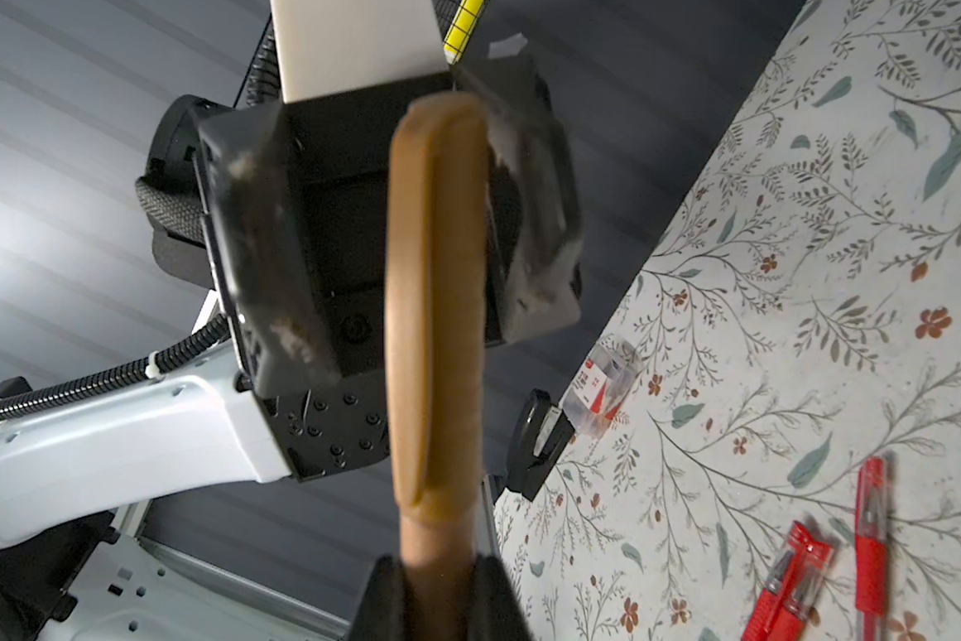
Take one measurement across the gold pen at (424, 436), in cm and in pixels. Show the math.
Actual size ≈ 1.2 cm
Opposite edges: (391, 436), (480, 437)
Apparent size = √((480 - 391)² + (437 - 436)²) = 89 px
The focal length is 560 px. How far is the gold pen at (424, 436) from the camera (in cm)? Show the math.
Distance = focal length × actual size / apparent size = 560 × 1.2 / 89 = 7.6 cm
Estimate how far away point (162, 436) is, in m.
0.254
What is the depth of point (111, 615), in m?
0.329
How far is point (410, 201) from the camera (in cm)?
6.9
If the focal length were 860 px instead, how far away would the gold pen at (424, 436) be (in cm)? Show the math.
Distance = focal length × actual size / apparent size = 860 × 1.2 / 89 = 11.6 cm
